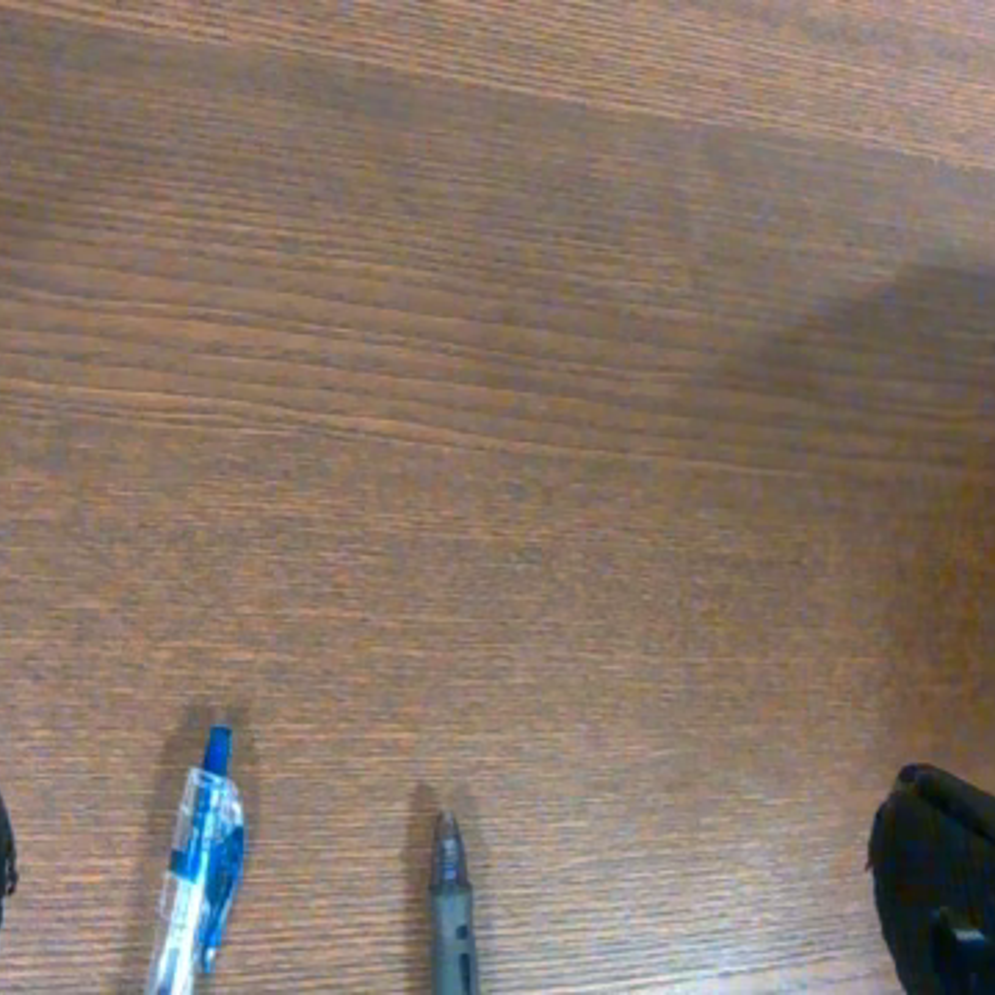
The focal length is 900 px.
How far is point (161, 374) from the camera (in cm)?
22.3
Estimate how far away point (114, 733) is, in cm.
21.0
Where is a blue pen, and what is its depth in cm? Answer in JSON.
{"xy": [205, 874], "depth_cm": 20.2}
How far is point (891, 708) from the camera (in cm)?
25.4
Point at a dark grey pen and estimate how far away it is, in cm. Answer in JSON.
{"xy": [449, 885], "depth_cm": 21.7}
